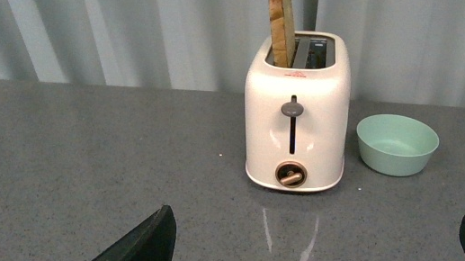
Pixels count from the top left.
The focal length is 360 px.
The width across the cream toaster at 298,103 works out to 0.119 m.
The range from the camera to the cream toaster at 298,103 is 0.386 m.
